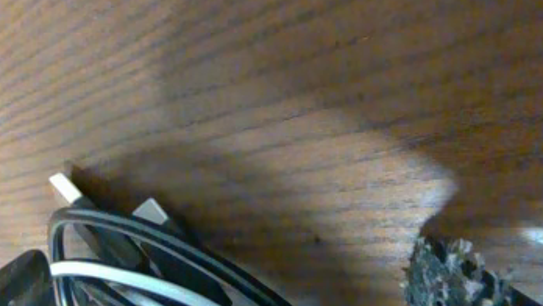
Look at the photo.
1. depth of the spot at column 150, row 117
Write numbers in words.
Twelve centimetres.
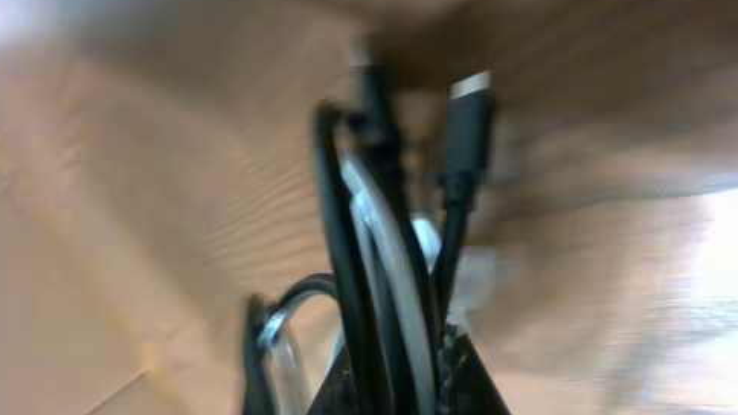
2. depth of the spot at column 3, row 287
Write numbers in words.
Seventy-eight centimetres.
